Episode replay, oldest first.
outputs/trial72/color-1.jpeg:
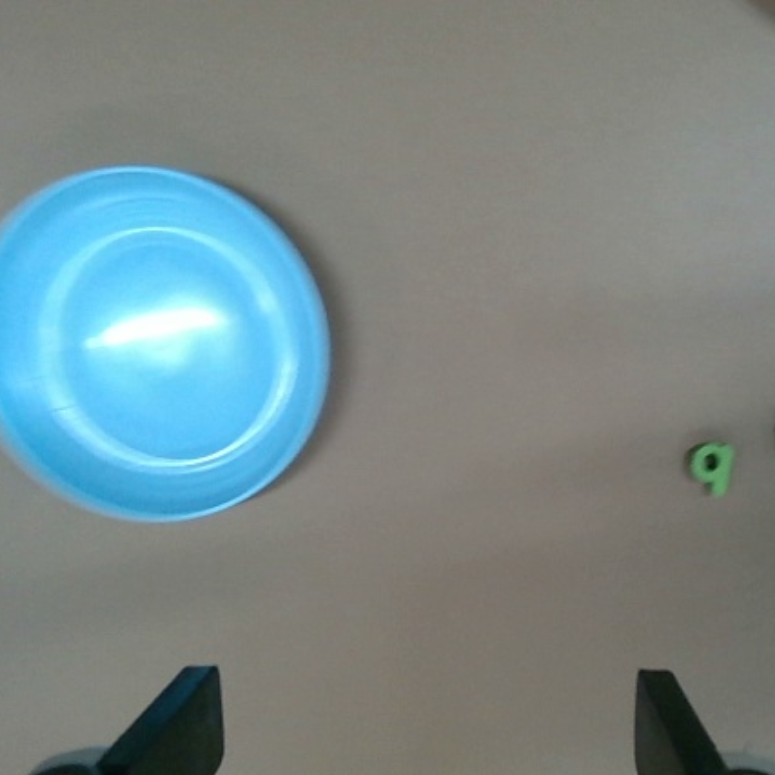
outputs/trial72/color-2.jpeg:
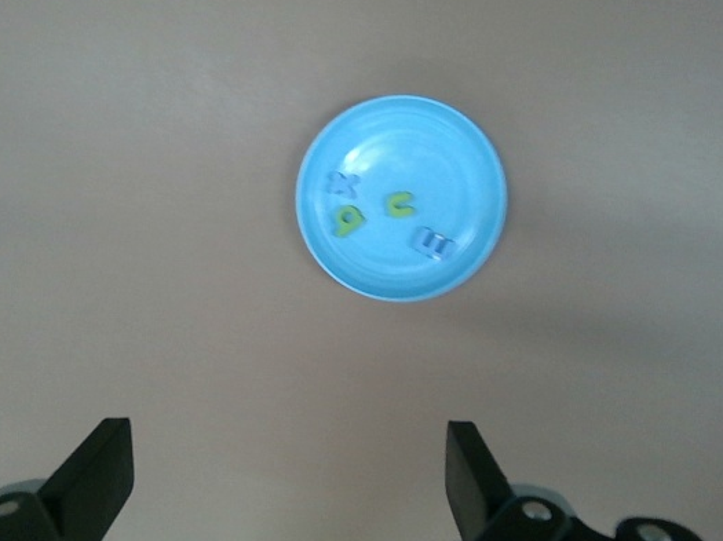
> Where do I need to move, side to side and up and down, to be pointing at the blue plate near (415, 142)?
Roughly 10.1 cm to the right and 13.6 cm up.
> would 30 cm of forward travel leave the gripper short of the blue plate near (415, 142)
yes
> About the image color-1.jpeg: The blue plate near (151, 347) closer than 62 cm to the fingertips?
yes
